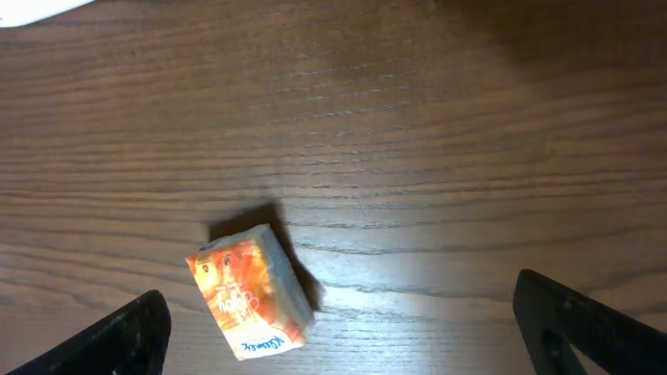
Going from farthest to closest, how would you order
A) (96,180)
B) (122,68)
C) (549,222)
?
(96,180)
(122,68)
(549,222)

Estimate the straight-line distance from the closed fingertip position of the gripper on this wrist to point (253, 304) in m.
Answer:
0.107

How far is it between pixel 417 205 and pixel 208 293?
13.2cm

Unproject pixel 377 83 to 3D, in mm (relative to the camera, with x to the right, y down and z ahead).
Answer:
(25, -54, 180)

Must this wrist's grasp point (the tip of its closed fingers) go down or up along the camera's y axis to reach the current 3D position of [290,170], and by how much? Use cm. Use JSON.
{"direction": "up", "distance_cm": 4.4}

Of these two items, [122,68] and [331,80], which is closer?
[331,80]

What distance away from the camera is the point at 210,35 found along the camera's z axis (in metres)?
0.190

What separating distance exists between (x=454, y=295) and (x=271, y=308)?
0.108 metres

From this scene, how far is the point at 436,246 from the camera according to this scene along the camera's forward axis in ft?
0.644

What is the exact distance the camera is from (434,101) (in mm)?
177

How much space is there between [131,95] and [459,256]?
220 millimetres

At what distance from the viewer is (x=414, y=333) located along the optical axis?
21.3 centimetres

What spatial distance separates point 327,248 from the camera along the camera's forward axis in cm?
20.9

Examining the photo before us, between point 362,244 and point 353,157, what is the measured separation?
2.08 inches

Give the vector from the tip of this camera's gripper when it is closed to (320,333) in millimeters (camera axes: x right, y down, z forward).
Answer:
(-6, 65, 132)

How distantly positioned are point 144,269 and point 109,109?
0.366 feet

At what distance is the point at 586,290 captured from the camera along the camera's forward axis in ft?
0.611

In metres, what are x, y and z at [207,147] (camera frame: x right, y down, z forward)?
(-0.075, -0.024, 0.207)

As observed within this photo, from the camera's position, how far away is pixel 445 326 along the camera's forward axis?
0.208 metres

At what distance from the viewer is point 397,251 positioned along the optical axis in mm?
201

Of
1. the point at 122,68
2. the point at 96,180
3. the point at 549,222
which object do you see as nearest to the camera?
the point at 549,222

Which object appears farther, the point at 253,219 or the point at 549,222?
the point at 253,219

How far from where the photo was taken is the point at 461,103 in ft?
0.573

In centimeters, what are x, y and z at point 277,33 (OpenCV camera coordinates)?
(-2.9, -8.2, 18.3)

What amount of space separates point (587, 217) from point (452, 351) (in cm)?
11.1

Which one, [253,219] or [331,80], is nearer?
[331,80]

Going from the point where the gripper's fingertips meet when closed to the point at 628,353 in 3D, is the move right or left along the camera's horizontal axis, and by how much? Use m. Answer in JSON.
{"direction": "right", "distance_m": 0.052}
